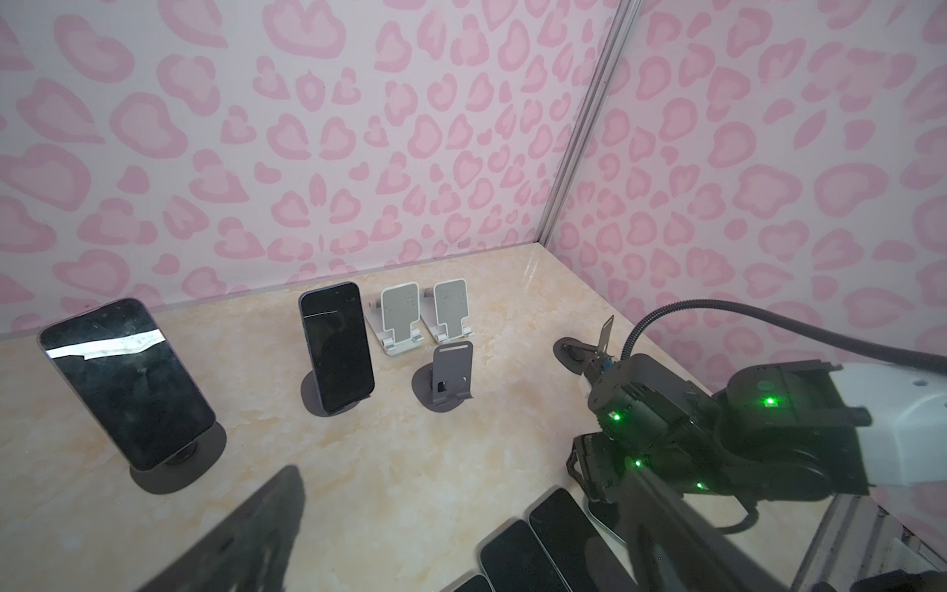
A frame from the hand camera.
Question: What advance is still needed to bring the fingertips level with the dark round-based phone stand at pixel (182, 469)? [mm] Roughly is fine.
Answer: About 189 millimeters.

Question: Tell me whether the jaws would still fall short of the black phone at pixel (590, 568) once pushed 340 millimeters along their axis.
Answer: No.

Question: Which side of the fingers is the dark round-based phone stand at pixel (182, 469) on, and how far over? [mm] Roughly is fine.
Answer: Left: 303 millimeters.

Question: Is the tool tip left of the black phone at pixel (590, 568)?
Answer: Yes.

Question: Relative to the claw's center line in the wrist camera, how far up or down is the black phone at pixel (590, 568)? [mm] Roughly is fine.
Answer: Down: 338 millimeters.

